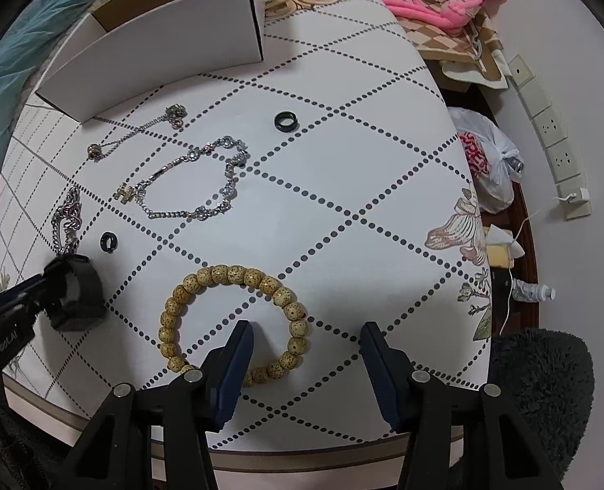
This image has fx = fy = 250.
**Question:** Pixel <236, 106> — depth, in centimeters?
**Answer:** 14.0 centimeters

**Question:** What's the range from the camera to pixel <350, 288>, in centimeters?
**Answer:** 12.5 centimeters

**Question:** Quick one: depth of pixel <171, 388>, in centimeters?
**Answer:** 6.3 centimeters

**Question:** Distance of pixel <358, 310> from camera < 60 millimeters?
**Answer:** No

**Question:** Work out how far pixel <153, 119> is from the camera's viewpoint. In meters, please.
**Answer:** 0.141 meters

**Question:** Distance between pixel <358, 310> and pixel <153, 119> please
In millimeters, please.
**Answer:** 184 millimeters

